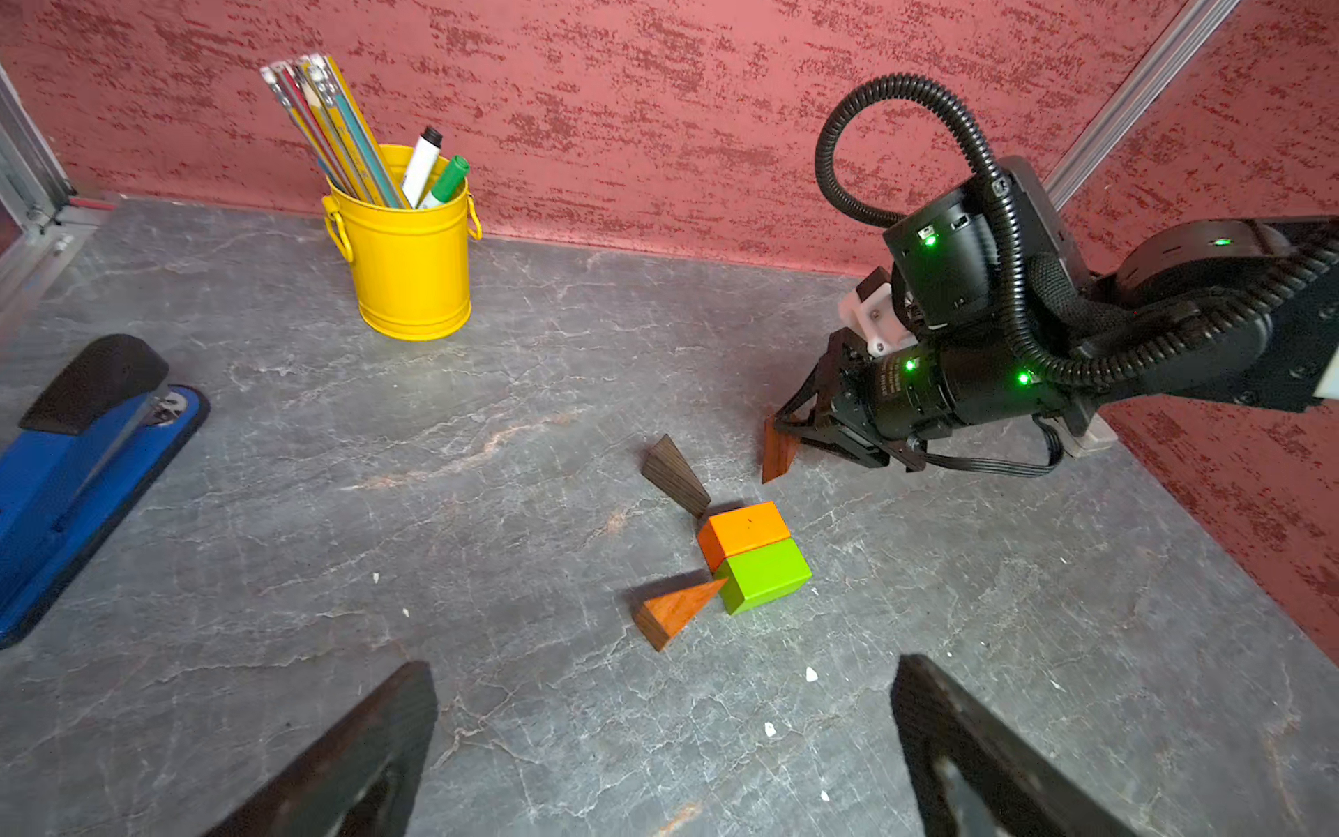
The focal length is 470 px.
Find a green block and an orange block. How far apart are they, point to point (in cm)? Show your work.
Green block: at (764, 573), depth ≈ 33.0 cm
Orange block: at (741, 530), depth ≈ 34.7 cm
Offset in the image plane ≈ 2.8 cm
Depth offset = 34.7 - 33.0 = 1.7 cm
Total distance = √(offset in the image plane² + depth offset²) = √(2.8² + 1.7²) = 3.3 cm
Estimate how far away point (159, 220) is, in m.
0.415
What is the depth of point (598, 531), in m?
0.348
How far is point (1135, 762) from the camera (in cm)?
35.1
